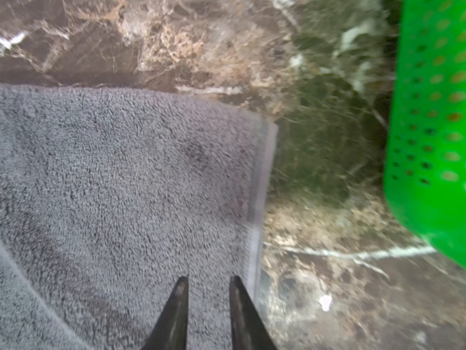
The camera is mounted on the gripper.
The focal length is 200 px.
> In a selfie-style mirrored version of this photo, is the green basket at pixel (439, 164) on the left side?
yes
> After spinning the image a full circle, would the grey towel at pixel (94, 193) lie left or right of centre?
left
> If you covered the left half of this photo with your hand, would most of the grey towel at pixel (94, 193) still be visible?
no
